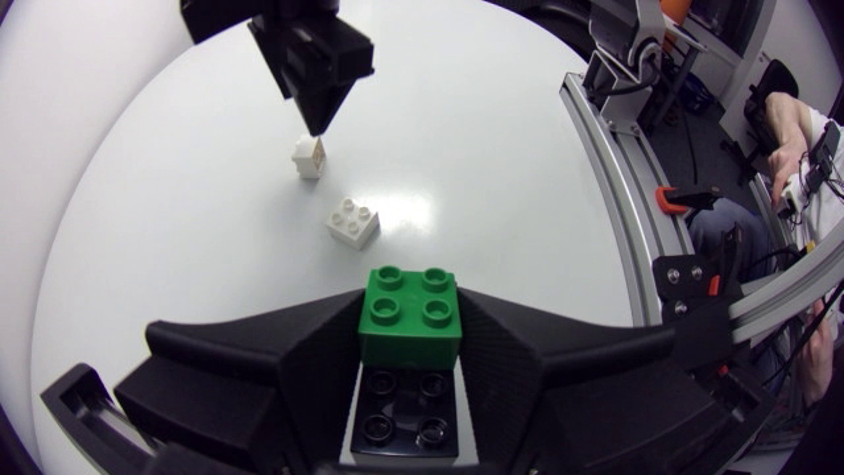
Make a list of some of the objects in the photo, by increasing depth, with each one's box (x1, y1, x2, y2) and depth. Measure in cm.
1. white toy brick: [326, 198, 378, 249]; 23.3 cm
2. white toy brick: [291, 135, 326, 179]; 25.7 cm

